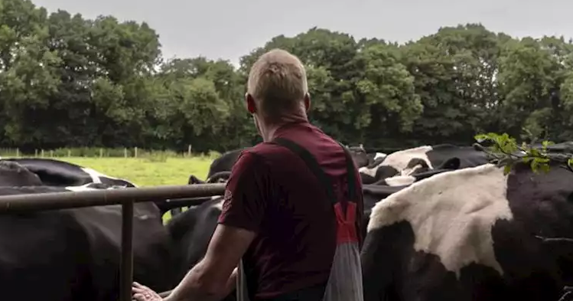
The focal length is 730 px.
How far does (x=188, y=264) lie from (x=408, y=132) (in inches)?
1743

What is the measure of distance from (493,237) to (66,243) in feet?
7.07

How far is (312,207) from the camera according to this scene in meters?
2.24

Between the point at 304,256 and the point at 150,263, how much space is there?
137cm

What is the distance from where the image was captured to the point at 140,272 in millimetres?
3343

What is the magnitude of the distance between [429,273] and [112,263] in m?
1.67

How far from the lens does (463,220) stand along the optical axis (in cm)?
391

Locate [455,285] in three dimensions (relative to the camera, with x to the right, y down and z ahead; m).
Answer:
(0.87, 0.69, 3.79)

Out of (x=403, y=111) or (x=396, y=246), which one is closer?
(x=396, y=246)

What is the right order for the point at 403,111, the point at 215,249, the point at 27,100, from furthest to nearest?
the point at 403,111 → the point at 27,100 → the point at 215,249

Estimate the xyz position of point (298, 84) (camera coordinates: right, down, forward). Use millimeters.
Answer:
(38, -210, 2357)

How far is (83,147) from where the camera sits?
3329 centimetres

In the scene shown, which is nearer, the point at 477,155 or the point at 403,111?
the point at 477,155

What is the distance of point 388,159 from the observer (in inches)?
488

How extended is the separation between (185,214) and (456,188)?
5.63 ft

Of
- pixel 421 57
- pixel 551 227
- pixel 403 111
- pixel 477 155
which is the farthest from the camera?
pixel 421 57

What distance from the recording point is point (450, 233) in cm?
390

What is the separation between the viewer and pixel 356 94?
4670 centimetres

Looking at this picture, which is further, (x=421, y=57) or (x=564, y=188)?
(x=421, y=57)

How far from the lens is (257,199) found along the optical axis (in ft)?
7.20

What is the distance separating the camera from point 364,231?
4.28m

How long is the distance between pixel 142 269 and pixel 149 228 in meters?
0.22

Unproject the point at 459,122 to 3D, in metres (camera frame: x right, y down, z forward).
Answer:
(12.24, -1.94, 52.65)
